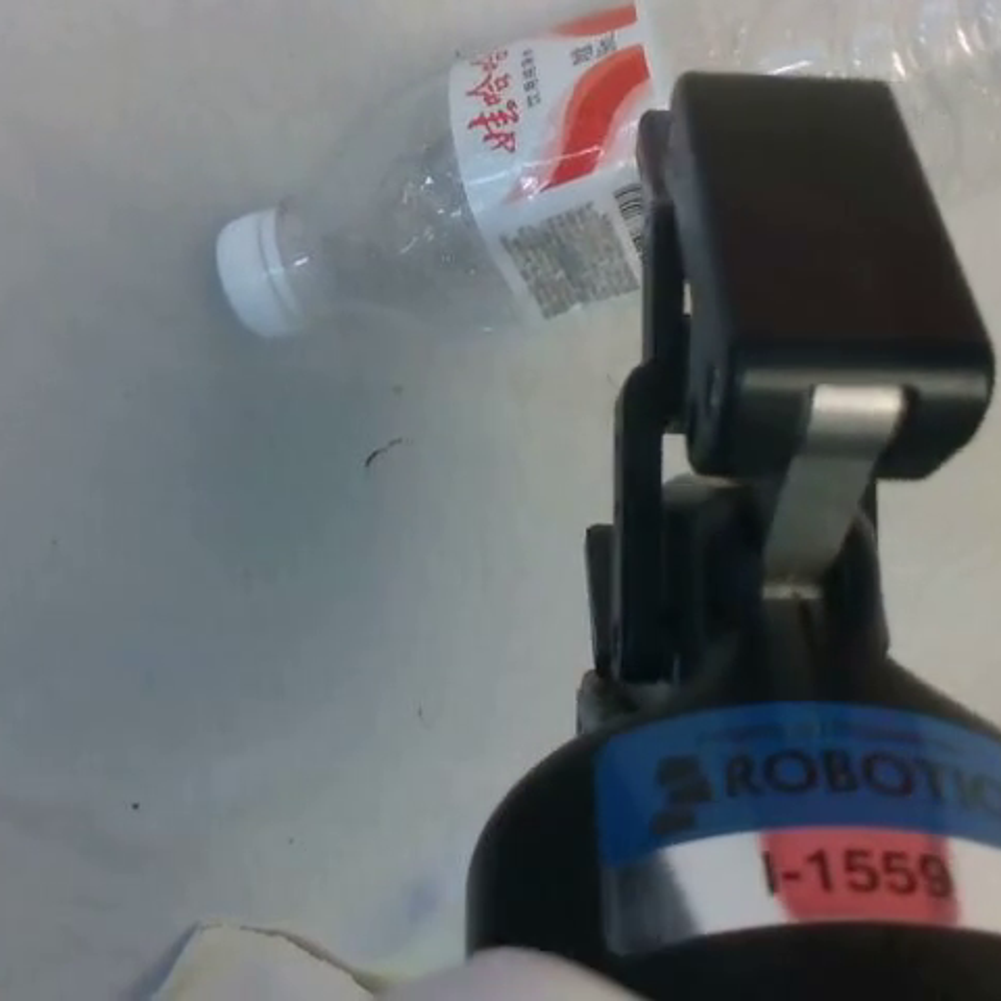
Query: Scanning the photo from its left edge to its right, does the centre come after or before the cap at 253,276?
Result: after
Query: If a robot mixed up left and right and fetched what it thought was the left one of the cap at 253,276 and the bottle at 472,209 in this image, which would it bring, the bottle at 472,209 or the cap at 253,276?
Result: the bottle
